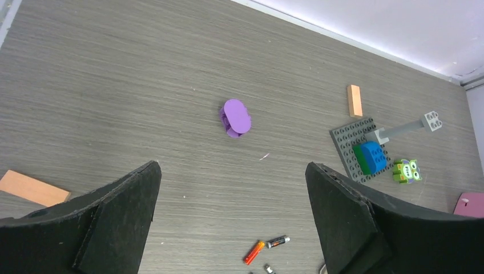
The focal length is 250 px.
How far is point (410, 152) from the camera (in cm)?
60.1
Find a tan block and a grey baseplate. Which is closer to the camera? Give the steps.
Tan block: at (19, 185), depth ≈ 31.0 cm
Grey baseplate: at (348, 134), depth ≈ 53.2 cm
Compare the depths: 31.0 < 53.2
Closer: tan block
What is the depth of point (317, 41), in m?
0.587
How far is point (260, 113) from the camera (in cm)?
47.9
